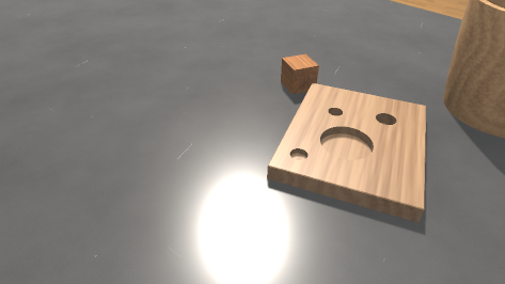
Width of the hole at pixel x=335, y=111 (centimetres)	1.1
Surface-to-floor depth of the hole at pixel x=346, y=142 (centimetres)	0.6
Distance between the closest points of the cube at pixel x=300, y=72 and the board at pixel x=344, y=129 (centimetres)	0.5
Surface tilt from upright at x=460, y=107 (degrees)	8
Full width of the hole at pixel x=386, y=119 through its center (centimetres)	1.5
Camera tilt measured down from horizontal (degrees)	40
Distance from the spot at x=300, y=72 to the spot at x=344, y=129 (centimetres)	6.8
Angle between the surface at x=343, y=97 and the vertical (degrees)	90
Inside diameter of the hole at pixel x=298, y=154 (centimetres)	1.1
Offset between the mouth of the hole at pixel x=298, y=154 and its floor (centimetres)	0.4
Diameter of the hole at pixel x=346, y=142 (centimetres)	3.5
